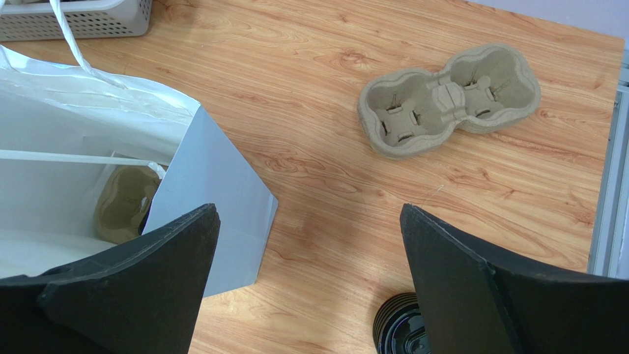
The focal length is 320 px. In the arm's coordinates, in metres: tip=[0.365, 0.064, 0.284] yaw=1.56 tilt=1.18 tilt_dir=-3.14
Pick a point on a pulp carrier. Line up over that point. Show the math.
Pulp carrier: pixel (127, 202)
Spot straight below the gripper: (318, 250)
Offset right in the image ≈ -0.250 m
Offset up in the image ≈ 0.059 m
Image right, in the arm's axes = (cos(yaw), sin(yaw)) = (cos(1.56), sin(1.56)) = (0.011, 1.000)
Image up, in the arm's axes = (-sin(yaw), cos(yaw)) = (-1.000, 0.011)
Move = offset right × image right + offset up × image up = -0.250 × (0.011, 1.000) + 0.059 × (-1.000, 0.011) = (-0.062, -0.249) m
New position = tip + move = (0.365, 0.064) + (-0.062, -0.249) = (0.303, -0.185) m
Distance to move = √((-0.062)² + (-0.249)²) = 0.257 m
Lined up already (within 0.02 m)? 0.257 ≥ 0.02, so no
